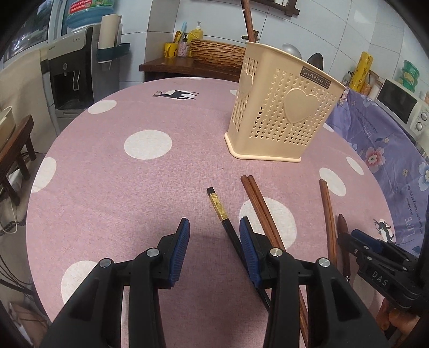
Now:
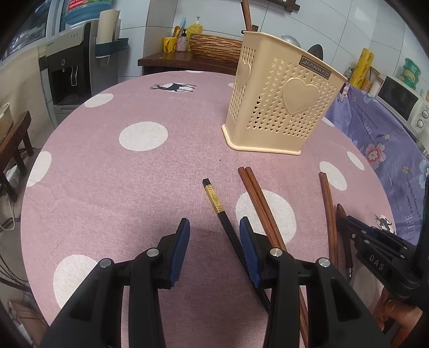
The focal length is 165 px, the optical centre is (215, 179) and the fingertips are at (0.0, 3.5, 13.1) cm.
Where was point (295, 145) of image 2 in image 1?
[295, 153]
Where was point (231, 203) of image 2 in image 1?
[234, 211]
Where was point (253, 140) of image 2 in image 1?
[255, 148]
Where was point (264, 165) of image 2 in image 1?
[266, 173]
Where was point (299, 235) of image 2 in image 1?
[299, 241]
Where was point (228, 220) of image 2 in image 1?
[232, 227]
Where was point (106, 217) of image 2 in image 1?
[113, 224]
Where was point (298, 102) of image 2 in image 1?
[299, 111]
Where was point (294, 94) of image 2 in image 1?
[295, 104]
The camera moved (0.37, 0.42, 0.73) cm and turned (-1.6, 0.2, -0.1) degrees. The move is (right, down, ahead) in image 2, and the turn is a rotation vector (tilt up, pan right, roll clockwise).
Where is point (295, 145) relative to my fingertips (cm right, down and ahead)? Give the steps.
In image 1: (295, 153)
Lens distortion: too large to triangulate
Estimated depth ~ 23.3 cm
Right of the camera ~ 12.6 cm
Down from the camera ~ -5.4 cm
Offset = (right, down, depth) - fingertips = (12.6, -5.4, 23.3) - (0.0, 3.5, 13.1) = (12.6, -8.9, 10.2) cm
Would the fingertips close on that exact spot? no
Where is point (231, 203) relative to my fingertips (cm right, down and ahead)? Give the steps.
In image 1: (234, 211)
Lens distortion: small
Corrected for the turn = (234, 211) rotated by (1.6, -0.2, 0.1) degrees = (233, 206)
Shift in y = 206 - 203 = 3 px, too small to triangulate
Estimated depth ~ 16.4 cm
Right of the camera = (x - centre x) * depth / focal length = (231 - 215) * 16.4 / 165 = 1.6 cm
Down from the camera = (y - centre y) * depth / focal length = (203 - 179) * 16.4 / 165 = 2.4 cm
Offset = (right, down, depth) - fingertips = (1.6, 2.4, 16.4) - (0.0, 3.5, 13.1) = (1.6, -1.1, 3.3) cm
Would the fingertips close on that exact spot? no
